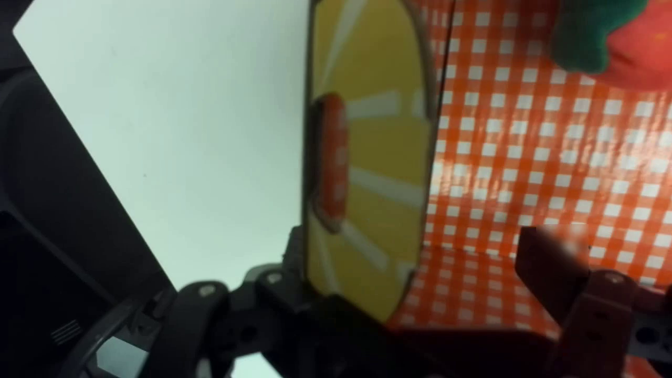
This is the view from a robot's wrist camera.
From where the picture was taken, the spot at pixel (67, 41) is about 26 cm away.
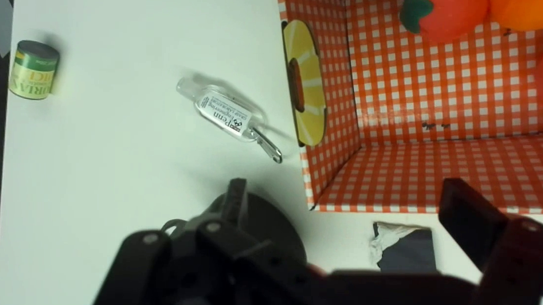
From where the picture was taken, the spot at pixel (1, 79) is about 163 cm away.
